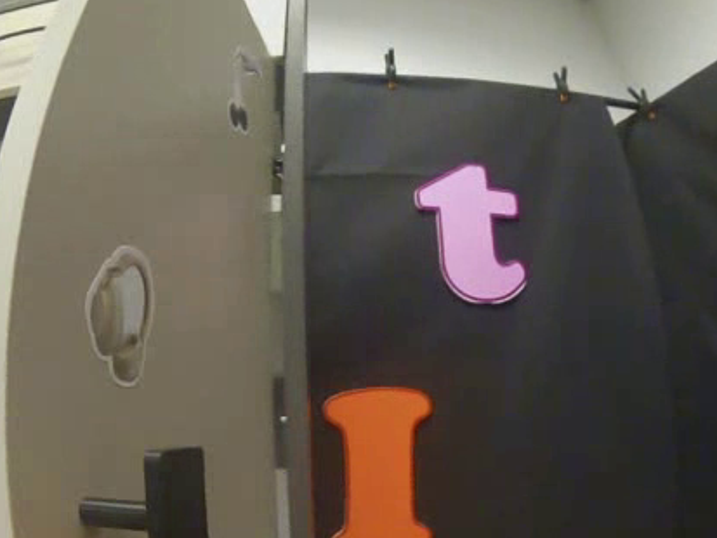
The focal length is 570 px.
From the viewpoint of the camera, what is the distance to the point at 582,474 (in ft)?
2.76

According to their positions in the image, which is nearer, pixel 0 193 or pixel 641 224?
pixel 0 193

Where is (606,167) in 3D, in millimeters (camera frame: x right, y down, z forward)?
(524, -263, 1090)

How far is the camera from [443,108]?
3.690 feet

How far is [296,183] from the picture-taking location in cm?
42.4

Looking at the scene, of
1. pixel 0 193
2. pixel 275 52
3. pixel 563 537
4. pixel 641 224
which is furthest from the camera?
pixel 641 224

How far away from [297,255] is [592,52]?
2180 mm

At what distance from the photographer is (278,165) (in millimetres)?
449

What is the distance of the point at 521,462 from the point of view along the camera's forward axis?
846 millimetres

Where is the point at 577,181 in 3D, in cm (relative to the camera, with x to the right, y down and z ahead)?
(44.5, -21.7, 107.0)

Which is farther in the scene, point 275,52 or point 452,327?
point 452,327

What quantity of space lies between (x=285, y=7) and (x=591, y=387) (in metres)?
0.82

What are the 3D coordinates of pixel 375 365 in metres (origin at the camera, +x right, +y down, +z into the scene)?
(0.029, 0.176, 0.885)

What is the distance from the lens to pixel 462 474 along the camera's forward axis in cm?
83.4

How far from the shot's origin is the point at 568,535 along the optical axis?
800mm

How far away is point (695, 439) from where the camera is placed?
82.7 centimetres

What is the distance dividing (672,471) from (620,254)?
478mm

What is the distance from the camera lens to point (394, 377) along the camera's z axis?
881mm

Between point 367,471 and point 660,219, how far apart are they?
2.641 ft

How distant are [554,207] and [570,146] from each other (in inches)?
7.71

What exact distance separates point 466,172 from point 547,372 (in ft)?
1.47

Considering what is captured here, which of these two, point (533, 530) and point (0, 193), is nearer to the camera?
point (0, 193)

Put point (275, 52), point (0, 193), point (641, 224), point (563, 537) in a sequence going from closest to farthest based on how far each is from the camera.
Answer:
1. point (0, 193)
2. point (275, 52)
3. point (563, 537)
4. point (641, 224)
